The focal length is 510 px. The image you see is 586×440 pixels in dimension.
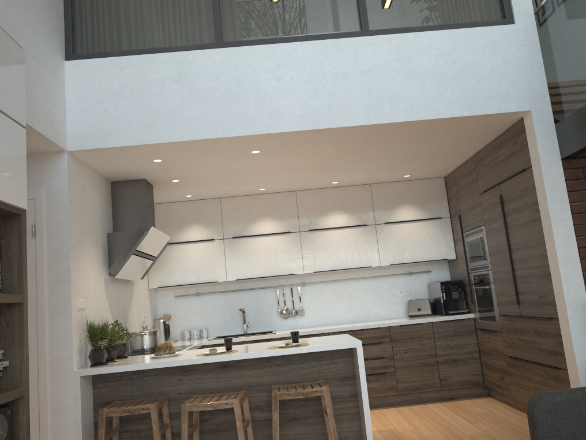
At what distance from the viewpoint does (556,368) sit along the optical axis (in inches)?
150

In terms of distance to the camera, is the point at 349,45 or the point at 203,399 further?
the point at 349,45

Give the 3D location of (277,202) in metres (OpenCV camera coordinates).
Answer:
(-0.18, -0.20, 5.81)

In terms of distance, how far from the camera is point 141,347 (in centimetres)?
458

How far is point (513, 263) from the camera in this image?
4.37 m

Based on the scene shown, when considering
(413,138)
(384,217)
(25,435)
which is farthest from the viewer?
(384,217)

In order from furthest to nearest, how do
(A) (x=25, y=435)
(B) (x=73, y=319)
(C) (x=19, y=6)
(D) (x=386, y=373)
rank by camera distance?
(D) (x=386, y=373) > (B) (x=73, y=319) > (C) (x=19, y=6) > (A) (x=25, y=435)

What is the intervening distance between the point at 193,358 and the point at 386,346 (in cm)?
248

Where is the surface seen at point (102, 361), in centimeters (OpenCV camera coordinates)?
(-136, 101, 366)

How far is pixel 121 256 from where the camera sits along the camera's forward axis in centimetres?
426

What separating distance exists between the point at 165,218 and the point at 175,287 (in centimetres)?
78

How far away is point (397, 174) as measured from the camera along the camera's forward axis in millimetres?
5506

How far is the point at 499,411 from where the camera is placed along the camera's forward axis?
4619mm

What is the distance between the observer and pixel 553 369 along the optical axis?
12.7 feet

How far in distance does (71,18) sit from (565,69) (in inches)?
146

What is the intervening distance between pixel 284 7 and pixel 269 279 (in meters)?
3.10

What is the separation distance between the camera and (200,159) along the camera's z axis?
4.26m

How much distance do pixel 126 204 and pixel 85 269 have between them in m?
0.93

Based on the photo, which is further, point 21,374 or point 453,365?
point 453,365

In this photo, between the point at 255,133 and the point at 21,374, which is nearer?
the point at 21,374

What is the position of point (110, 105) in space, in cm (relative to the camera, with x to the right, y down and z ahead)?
(-135, -85, 378)

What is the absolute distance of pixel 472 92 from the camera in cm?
385

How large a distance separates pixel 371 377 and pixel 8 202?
4.07m
